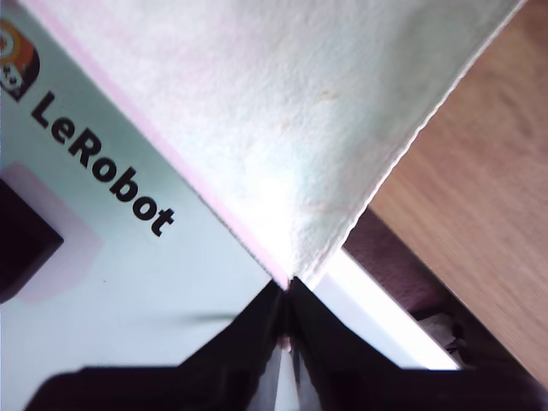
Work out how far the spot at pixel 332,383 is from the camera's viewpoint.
approx. 7.0 cm
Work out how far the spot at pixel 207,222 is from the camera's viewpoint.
approx. 25.1 cm
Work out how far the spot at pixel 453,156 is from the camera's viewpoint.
approx. 23.4 cm
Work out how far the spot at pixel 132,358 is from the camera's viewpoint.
approx. 28.3 cm
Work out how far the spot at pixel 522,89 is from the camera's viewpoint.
approx. 22.5 cm
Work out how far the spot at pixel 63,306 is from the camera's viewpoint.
approx. 27.0 cm
